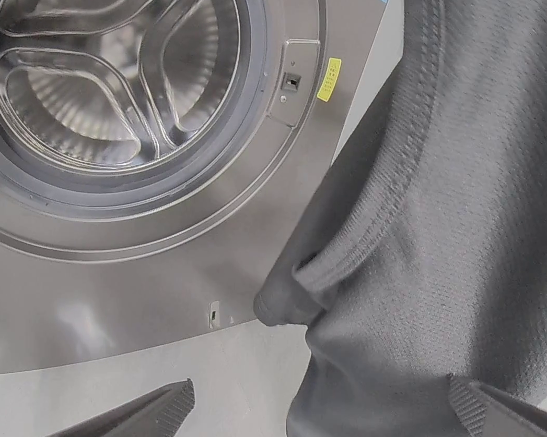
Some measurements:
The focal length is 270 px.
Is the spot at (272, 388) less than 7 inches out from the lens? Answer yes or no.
No

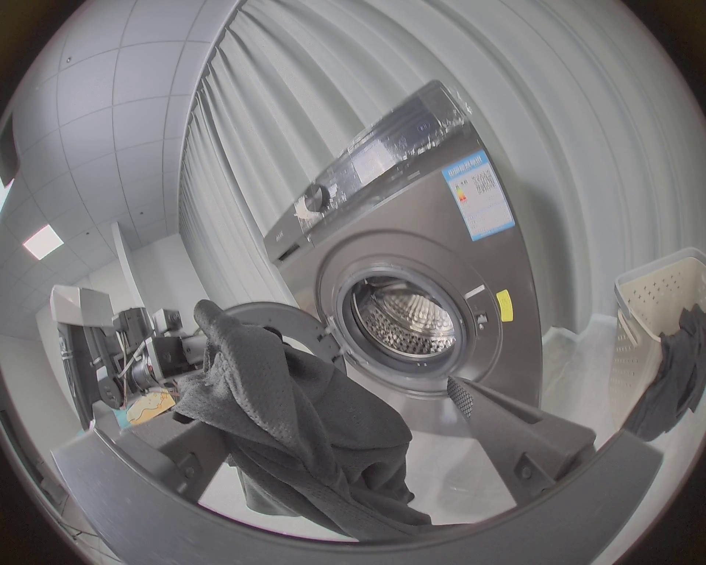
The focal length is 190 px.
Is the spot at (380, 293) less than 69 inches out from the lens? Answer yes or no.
Yes

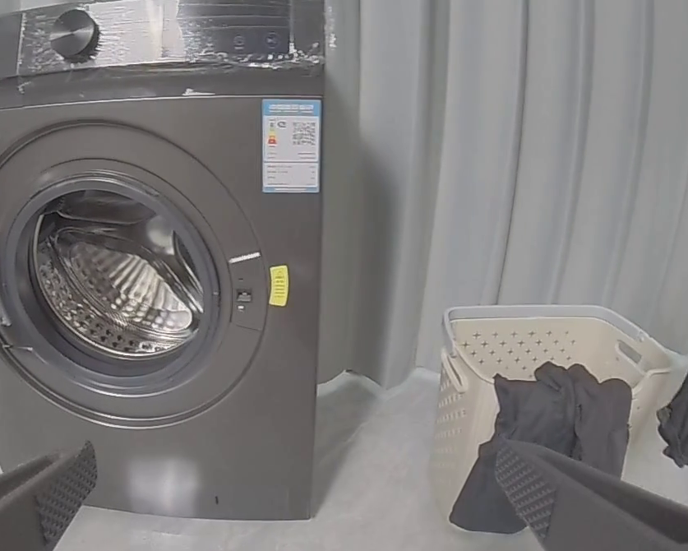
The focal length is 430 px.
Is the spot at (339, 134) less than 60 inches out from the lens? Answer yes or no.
Yes

